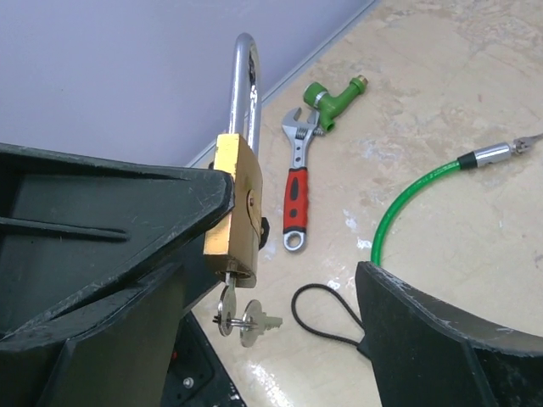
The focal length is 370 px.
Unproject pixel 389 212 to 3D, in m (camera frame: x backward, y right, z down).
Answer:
(-0.486, 0.155, 0.012)

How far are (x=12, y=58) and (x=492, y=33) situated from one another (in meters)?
0.685

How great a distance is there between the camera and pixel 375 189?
0.517 m

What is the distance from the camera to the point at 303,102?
2.111 feet

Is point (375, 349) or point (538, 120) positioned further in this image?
point (538, 120)

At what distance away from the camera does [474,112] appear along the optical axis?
510mm

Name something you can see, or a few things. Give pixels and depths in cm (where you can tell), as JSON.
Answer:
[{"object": "green fitting", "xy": [333, 108], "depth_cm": 58.5}, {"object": "steel shackle", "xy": [247, 85], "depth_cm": 14.8}, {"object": "brass padlock", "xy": [235, 211], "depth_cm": 12.1}, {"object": "green cable", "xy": [403, 203]}, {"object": "silver key", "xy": [227, 306], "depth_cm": 13.4}, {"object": "red-handled wrench", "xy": [295, 191], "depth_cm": 54.9}]

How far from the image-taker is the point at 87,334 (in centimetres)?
7.0

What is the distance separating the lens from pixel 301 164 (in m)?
0.571

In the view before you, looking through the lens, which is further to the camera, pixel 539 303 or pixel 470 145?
pixel 470 145

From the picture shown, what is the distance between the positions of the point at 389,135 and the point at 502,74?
177mm

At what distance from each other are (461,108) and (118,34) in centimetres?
50.5

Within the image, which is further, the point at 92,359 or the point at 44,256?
the point at 44,256

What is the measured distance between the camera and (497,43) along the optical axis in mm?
547

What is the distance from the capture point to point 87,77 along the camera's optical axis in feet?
1.798

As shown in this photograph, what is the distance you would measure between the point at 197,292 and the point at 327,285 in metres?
0.337

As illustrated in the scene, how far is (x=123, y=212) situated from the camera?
11.7cm

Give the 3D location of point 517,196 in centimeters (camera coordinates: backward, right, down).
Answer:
(-43.9, 29.7, -0.9)
